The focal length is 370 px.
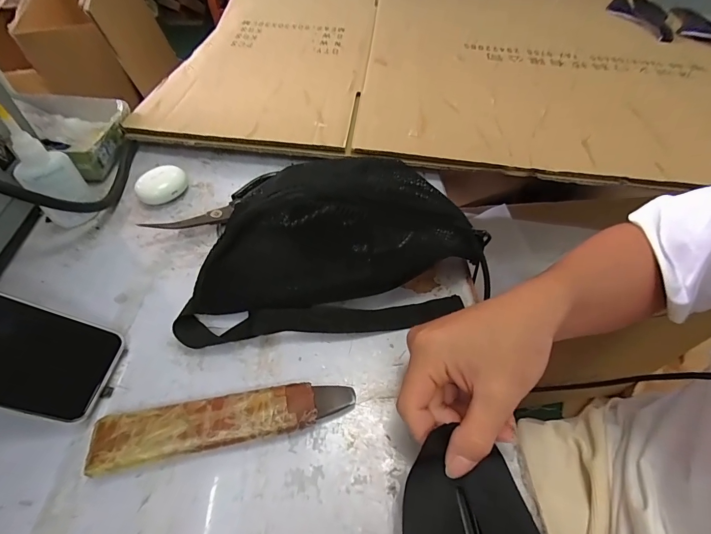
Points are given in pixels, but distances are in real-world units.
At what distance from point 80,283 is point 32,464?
0.533 feet

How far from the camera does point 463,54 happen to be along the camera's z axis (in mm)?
666

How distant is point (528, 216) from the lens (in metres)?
0.865

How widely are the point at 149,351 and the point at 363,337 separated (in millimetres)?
189

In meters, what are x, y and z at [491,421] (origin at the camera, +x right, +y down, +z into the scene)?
(0.088, 0.100, 0.237)

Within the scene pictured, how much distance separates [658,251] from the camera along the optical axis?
13.73 inches

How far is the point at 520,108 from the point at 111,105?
1.904 ft

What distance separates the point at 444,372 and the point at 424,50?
59.4cm

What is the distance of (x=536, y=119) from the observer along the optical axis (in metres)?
0.542

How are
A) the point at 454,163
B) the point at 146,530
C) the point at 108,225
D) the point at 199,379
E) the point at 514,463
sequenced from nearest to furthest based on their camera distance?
the point at 146,530 → the point at 514,463 → the point at 199,379 → the point at 108,225 → the point at 454,163

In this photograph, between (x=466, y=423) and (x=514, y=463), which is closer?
(x=466, y=423)

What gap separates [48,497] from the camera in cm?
25.2

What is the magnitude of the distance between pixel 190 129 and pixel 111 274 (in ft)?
0.716

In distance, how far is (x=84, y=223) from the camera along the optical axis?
0.406 meters

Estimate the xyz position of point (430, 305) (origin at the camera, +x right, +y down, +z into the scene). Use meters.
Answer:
(0.073, 0.037, 0.356)

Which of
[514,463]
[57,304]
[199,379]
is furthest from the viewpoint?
[57,304]

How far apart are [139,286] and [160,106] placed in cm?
27.9

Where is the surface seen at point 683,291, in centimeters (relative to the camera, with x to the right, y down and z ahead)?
(29.0, 2.1, 32.4)

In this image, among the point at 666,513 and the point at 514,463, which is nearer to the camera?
the point at 514,463

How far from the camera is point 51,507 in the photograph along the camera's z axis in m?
0.249

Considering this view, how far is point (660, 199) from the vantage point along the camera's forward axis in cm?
37.0

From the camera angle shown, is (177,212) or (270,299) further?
(177,212)

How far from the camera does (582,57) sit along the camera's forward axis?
66.9 centimetres
